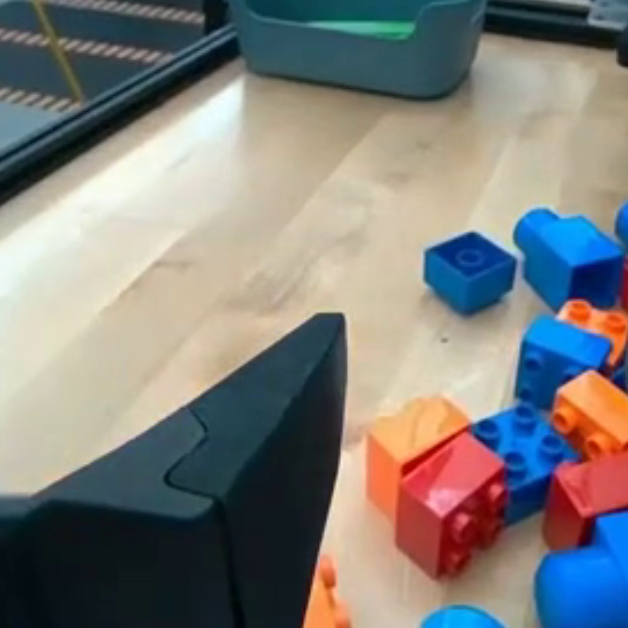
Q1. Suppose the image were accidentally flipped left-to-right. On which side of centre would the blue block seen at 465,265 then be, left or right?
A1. Left

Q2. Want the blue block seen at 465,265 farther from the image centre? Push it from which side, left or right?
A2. Left

